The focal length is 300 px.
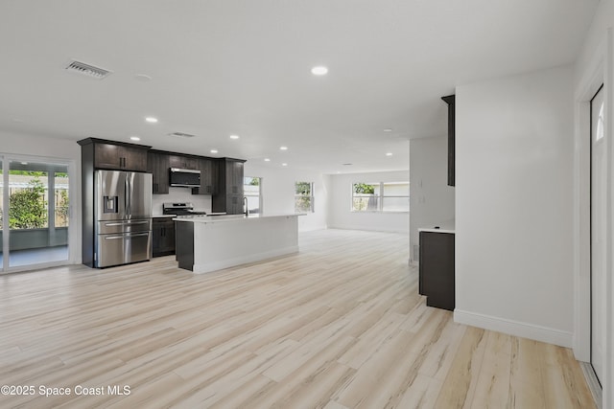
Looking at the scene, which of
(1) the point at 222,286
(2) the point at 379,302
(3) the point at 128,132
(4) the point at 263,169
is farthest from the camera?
(4) the point at 263,169

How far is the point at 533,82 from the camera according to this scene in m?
2.78

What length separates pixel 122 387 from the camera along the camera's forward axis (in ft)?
6.66

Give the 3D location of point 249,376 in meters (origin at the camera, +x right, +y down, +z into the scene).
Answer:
(-0.41, 1.23, 2.15)

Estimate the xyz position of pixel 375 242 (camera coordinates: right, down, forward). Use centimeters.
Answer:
(201, 112, 884)

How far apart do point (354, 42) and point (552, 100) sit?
190 cm

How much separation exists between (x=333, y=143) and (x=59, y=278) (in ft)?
17.7

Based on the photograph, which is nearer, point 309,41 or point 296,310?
point 309,41

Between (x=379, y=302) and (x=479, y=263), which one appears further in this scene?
(x=379, y=302)

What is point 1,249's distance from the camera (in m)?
5.29

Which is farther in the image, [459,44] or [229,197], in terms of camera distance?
[229,197]

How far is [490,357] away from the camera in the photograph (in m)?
2.43

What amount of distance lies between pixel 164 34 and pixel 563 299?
389 centimetres

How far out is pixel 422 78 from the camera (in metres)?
2.96

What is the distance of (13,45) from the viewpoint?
2.32 meters

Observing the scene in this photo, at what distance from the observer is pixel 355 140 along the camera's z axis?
5.96 m

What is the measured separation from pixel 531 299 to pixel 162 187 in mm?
7213

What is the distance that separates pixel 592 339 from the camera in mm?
2344

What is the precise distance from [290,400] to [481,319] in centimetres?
214

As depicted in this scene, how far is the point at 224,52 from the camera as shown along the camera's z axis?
8.04 feet

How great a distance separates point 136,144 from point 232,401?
5904mm

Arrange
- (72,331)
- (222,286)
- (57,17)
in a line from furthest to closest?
1. (222,286)
2. (72,331)
3. (57,17)

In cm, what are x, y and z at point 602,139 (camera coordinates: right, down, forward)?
(207, -46, 212)
